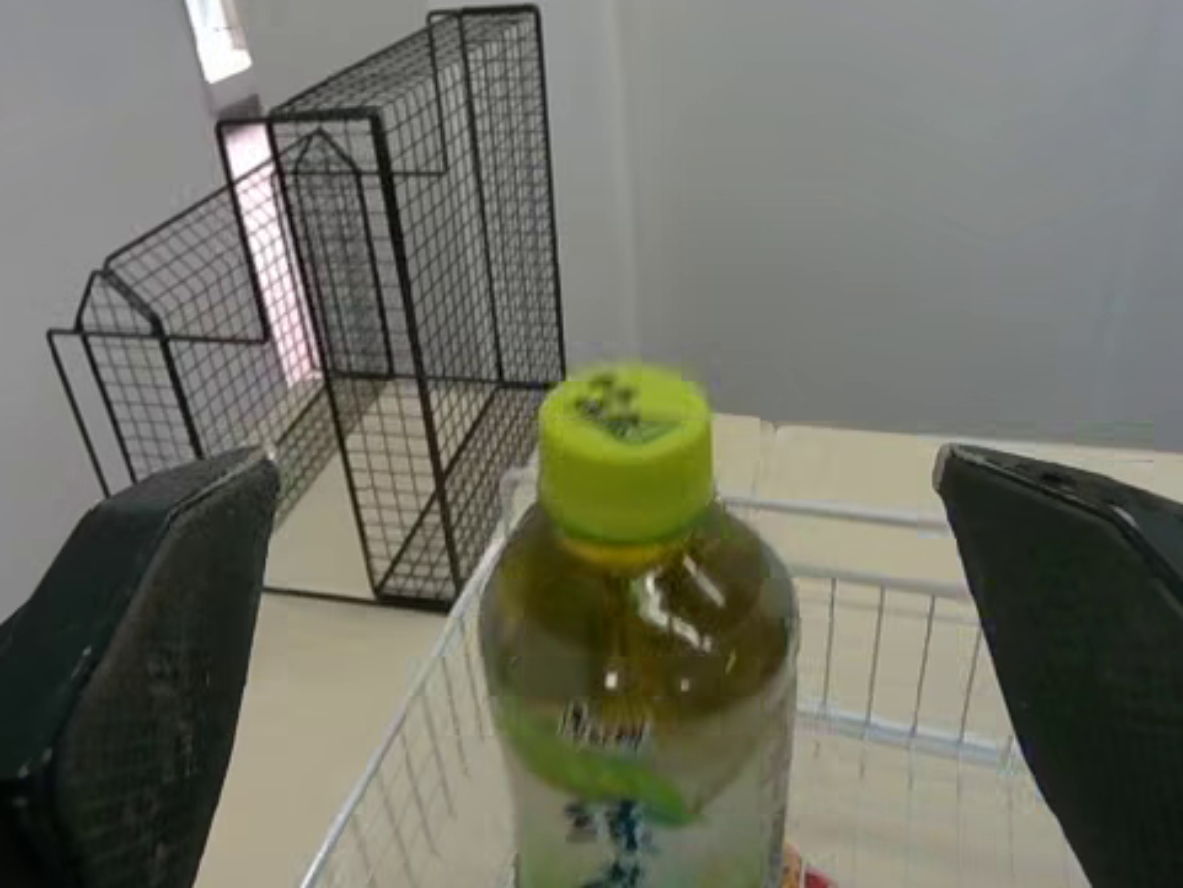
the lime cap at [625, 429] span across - 2.7 centimeters
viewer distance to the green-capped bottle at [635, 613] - 16.3 centimeters
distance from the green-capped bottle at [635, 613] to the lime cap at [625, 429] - 3.2 centimeters
